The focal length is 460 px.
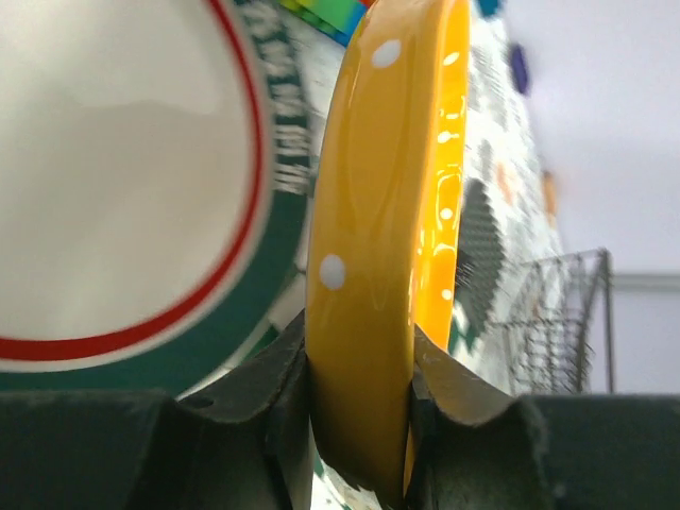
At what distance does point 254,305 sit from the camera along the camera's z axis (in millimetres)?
192

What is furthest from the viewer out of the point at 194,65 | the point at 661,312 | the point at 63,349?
the point at 661,312

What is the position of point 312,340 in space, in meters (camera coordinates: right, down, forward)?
(-0.006, 0.018, 0.098)

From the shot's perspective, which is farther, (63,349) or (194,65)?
(194,65)

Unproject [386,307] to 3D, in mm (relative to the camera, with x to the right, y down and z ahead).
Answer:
(9, 10, 91)

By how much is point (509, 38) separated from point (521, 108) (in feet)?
0.341

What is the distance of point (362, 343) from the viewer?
0.305 ft

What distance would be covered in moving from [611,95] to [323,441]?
2.397 feet

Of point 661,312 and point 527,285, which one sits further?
point 661,312

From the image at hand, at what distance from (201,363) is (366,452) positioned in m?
0.097

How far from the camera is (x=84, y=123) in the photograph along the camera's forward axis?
16.2 centimetres

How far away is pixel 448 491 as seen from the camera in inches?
2.35

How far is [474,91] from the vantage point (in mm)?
521

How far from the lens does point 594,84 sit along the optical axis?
64.2 cm

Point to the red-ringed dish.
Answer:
(70, 169)

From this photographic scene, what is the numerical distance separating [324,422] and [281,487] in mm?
28

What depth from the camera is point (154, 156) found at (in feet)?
0.590

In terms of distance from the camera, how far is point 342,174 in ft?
0.304
